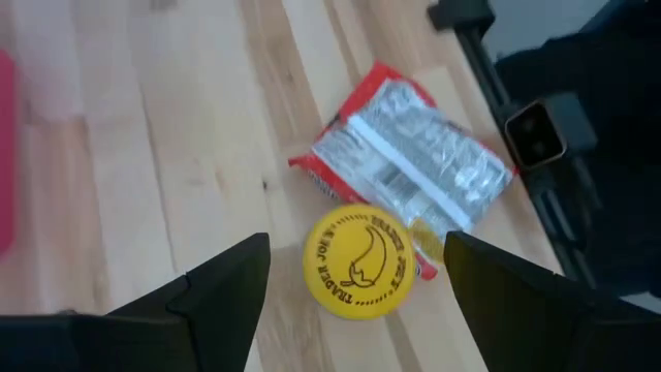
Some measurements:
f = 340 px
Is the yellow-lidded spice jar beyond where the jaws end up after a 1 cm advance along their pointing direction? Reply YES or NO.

YES

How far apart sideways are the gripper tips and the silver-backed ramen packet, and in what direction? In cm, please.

right: 3.7 cm

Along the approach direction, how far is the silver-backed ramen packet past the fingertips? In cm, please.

12.5 cm

